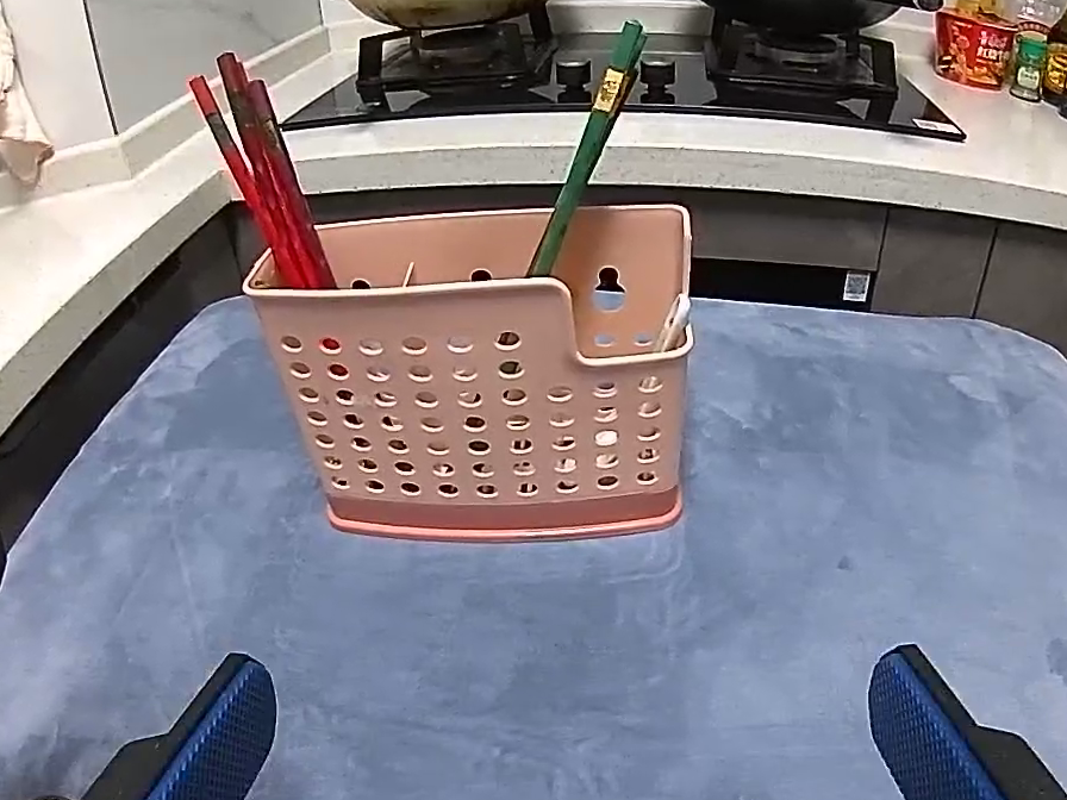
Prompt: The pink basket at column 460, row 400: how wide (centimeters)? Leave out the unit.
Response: 17.6

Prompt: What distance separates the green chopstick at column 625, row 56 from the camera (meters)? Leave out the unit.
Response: 0.254

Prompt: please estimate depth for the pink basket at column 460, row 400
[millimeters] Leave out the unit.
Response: 310

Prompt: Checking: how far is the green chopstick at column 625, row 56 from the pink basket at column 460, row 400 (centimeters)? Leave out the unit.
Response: 15.7

